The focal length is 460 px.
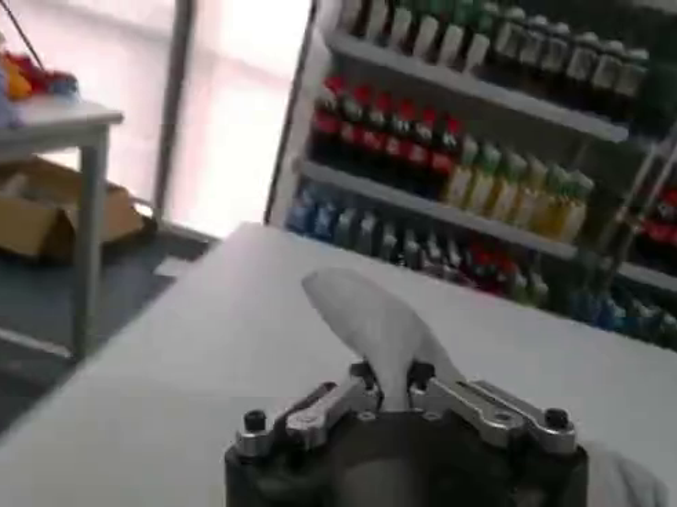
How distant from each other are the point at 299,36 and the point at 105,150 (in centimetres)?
107.0

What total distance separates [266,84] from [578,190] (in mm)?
1271

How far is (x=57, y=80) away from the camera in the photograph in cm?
100.9

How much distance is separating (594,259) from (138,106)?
1.880m

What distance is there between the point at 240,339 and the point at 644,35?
1528mm

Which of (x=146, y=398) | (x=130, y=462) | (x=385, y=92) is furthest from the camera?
(x=385, y=92)

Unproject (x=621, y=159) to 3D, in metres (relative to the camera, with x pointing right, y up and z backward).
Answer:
(0.805, 0.270, -1.249)

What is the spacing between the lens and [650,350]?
1.985 feet

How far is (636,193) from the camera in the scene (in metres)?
1.161

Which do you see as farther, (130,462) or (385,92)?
(385,92)

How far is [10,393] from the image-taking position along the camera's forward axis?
1207mm

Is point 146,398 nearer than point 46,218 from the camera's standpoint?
Yes

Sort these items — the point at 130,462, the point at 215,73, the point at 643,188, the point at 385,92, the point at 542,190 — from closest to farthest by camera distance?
the point at 130,462
the point at 643,188
the point at 542,190
the point at 385,92
the point at 215,73

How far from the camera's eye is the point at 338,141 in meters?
1.344

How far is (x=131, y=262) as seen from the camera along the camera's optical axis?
6.364ft

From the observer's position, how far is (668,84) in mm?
1131

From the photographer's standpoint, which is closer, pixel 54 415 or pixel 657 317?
pixel 54 415

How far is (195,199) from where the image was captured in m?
2.108

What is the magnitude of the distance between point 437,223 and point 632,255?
60.8 cm

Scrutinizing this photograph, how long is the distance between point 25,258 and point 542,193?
6.031ft

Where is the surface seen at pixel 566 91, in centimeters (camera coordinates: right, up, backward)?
(64.8, 46.2, -126.0)

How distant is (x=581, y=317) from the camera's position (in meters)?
1.290

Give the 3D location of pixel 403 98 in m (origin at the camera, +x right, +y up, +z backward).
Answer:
(0.217, 0.516, -1.509)
